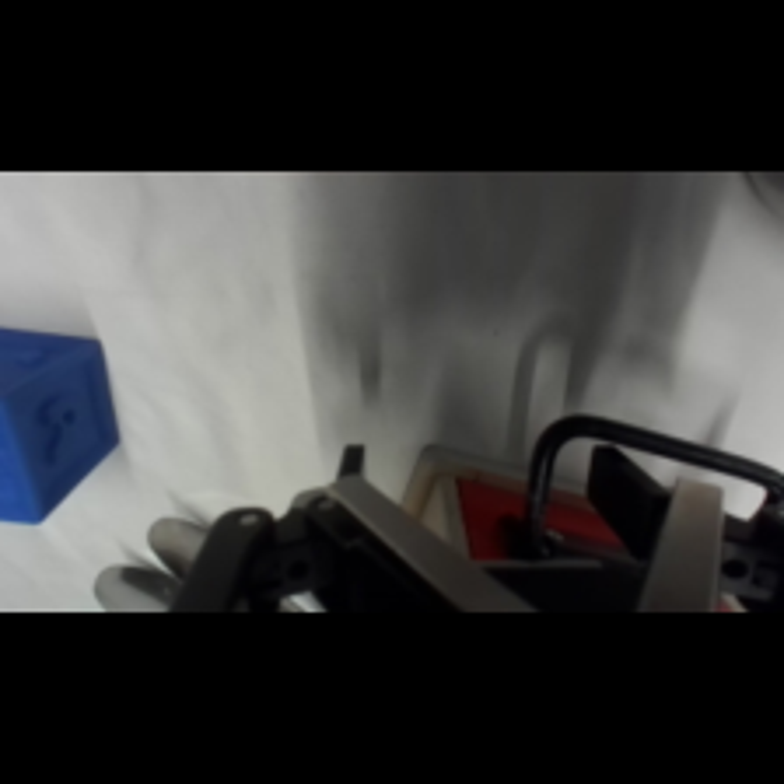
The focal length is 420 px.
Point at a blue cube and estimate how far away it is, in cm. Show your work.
Position in the image: (47, 421)
Edges: (59, 337), (59, 502)
Size in pixels = 502 − 337 = 165 px
True size ≈ 6.5 cm
Distance = focal length × true size ÷ size in pixels = 420 × 6.5 ÷ 165 = 16.5 cm
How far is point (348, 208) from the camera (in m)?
0.150
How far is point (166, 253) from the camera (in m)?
0.159
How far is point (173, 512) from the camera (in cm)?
21.7
